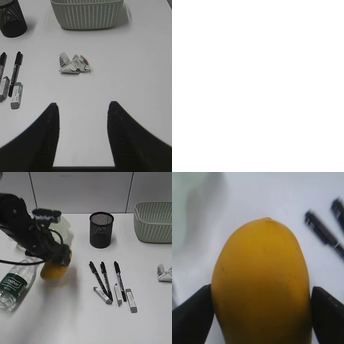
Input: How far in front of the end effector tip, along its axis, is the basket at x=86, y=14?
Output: About 38.9 cm.
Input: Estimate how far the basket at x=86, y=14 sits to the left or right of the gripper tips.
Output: 1.5 cm right.
